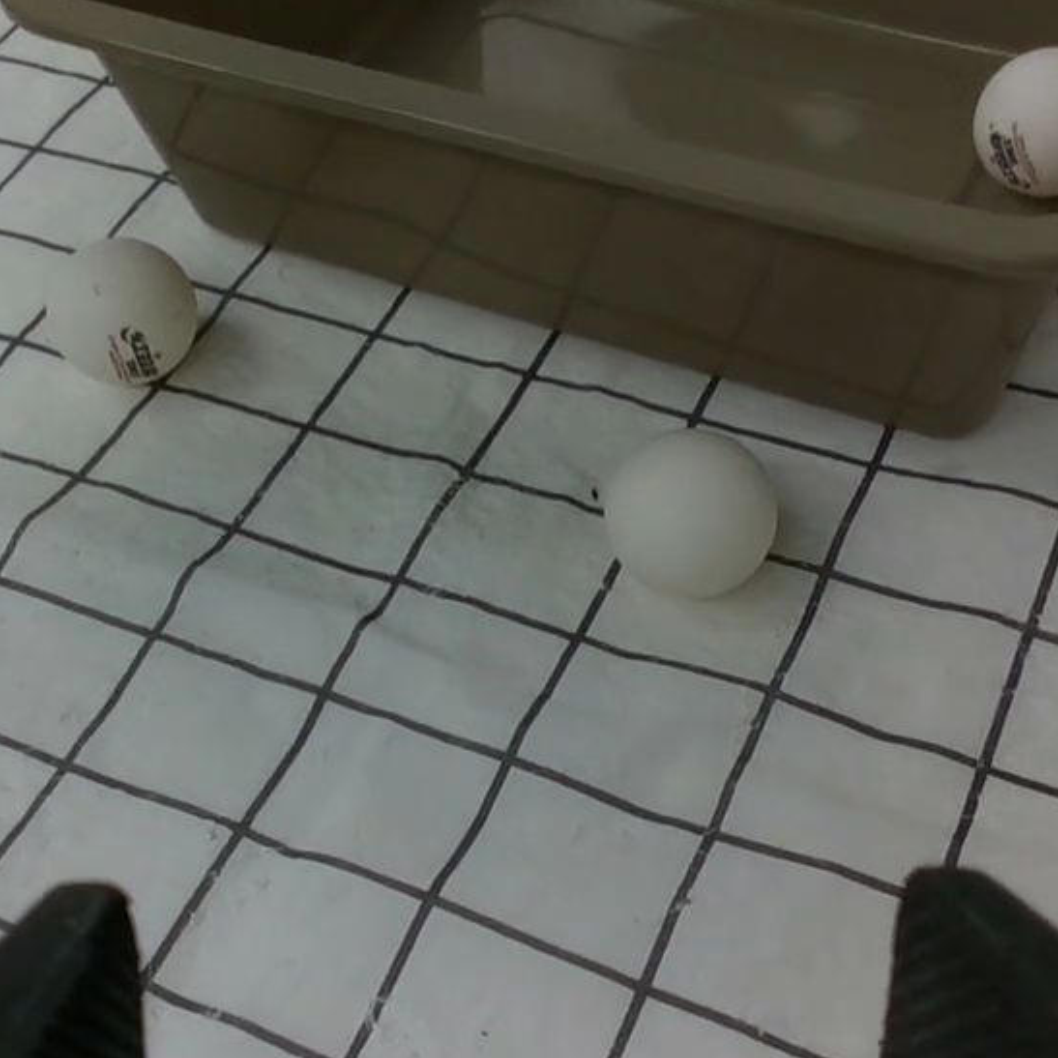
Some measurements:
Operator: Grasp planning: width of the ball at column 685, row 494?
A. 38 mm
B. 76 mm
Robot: A.
